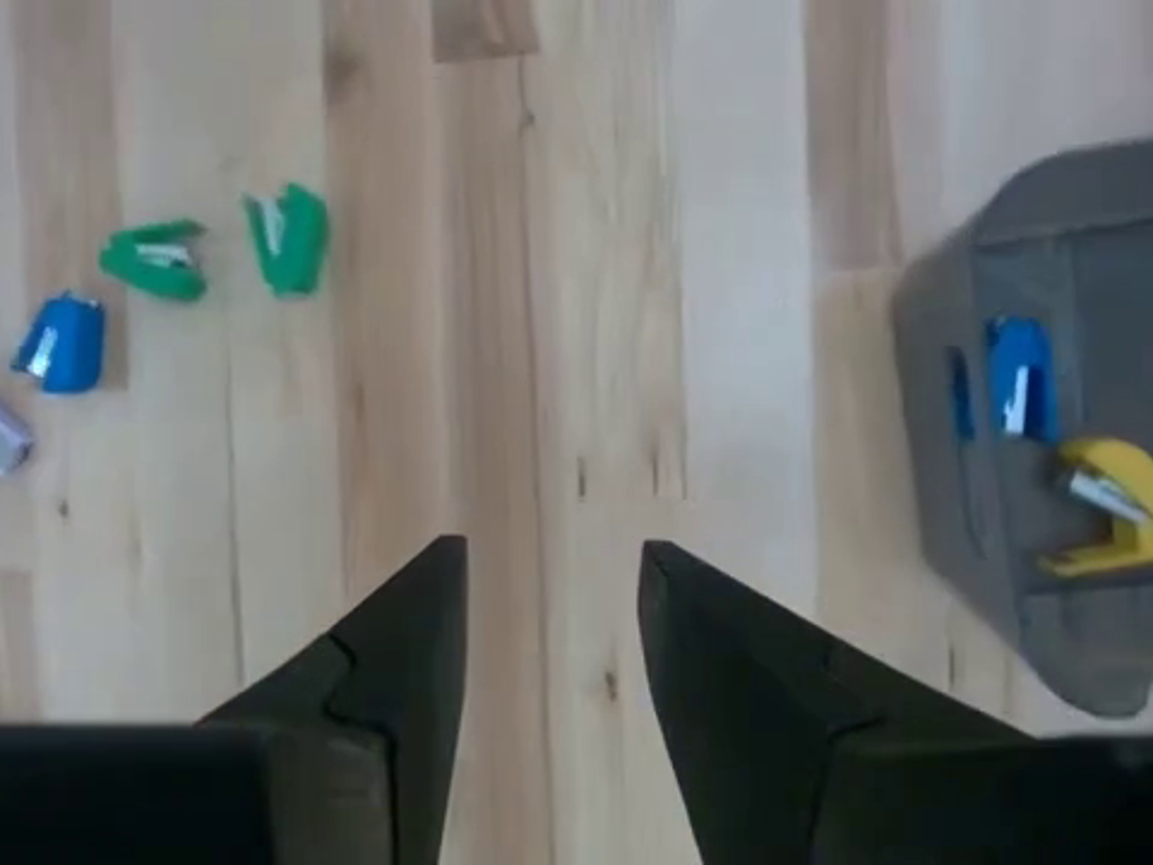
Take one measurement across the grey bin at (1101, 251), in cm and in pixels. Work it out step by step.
Actual size ~ 13.3 cm
Edges: (1071, 154), (1071, 702)
Size in pixels = 702 - 154 = 548 px
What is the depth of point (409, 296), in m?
0.297
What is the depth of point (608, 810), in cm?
29.2
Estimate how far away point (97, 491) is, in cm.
32.2
